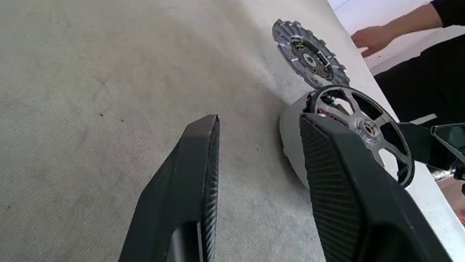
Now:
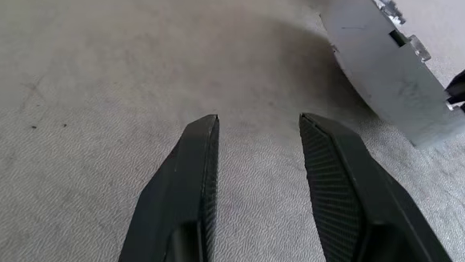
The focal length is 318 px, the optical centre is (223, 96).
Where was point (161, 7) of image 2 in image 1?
[191, 49]
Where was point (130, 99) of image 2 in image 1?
[166, 115]
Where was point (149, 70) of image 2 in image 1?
[180, 96]
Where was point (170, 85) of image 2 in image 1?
[193, 112]
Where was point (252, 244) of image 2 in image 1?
[238, 252]
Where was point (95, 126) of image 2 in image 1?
[142, 128]
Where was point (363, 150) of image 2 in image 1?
on the gripper
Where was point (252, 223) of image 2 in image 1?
[239, 236]
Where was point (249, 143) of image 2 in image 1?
[241, 175]
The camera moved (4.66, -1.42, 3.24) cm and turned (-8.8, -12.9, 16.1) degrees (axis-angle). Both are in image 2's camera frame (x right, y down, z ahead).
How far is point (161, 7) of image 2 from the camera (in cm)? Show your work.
Match in image 1: (191, 49)
Lens distortion: small
With the camera's turn undone = (191, 49) rotated by (8.8, 12.9, -16.1) degrees = (243, -1)
Parallax in x = 243 - 161 = 82 px
Pixels from centre = 243 - 223 = 20 px
Depth = (focal length * move right - pixels from centre * move ahead) / parallax = (318 * 4.66 - 20 * 3.24) / 82 = (1481.88 - 64.8) / 82 = 1417.08 / 82 = 17.3 cm
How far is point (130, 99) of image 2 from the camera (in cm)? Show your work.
Match in image 1: (166, 115)
Lens distortion: small
With the camera's turn undone = (166, 115) rotated by (8.8, 12.9, -16.1) degrees = (238, 71)
Parallax in x = 238 - 130 = 108 px
Pixels from centre = 238 - 223 = 15 px
Depth = (focal length * move right - pixels from centre * move ahead) / parallax = (318 * 4.66 - 15 * 3.24) / 108 = (1481.88 - 48.6) / 108 = 1433.28 / 108 = 13.3 cm
